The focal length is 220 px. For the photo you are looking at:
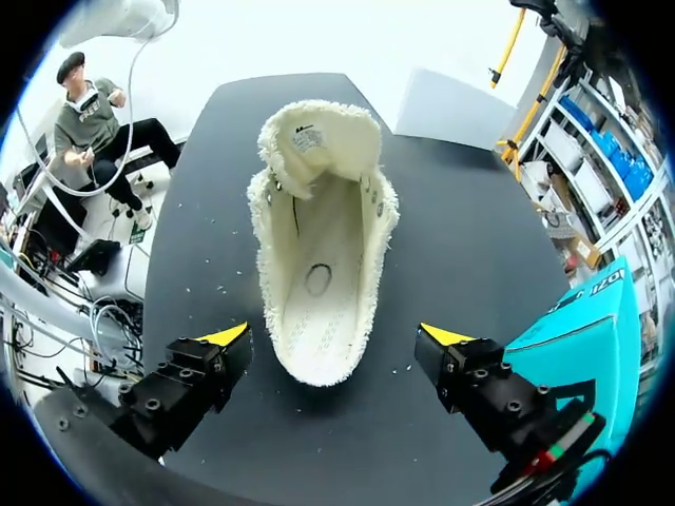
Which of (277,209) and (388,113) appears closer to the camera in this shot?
(277,209)

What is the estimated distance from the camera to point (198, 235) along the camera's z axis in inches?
8.62

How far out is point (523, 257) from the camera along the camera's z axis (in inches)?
10.24

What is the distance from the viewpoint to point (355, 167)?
178 mm

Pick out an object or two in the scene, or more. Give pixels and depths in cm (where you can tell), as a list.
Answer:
- teal shoebox (591, 336)
- fleece-lined shoe (321, 242): 21.9 cm

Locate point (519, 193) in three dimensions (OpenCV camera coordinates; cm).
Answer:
(38.8, -12.4, 34.5)

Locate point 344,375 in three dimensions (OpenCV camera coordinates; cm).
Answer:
(0.4, 8.3, 13.1)

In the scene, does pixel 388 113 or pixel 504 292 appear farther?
pixel 388 113

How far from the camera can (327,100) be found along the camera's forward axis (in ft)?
1.324

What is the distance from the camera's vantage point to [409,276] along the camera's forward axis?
8.85 inches

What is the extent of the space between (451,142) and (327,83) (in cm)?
35.0

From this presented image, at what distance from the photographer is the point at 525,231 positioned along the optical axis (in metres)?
0.290

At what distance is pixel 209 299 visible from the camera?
0.187 metres

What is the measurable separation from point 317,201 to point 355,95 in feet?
1.228

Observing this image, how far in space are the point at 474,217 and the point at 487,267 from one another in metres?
0.082

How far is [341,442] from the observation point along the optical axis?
0.138 m

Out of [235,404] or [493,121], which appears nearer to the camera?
[235,404]

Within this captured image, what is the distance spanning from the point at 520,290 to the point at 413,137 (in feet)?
1.062
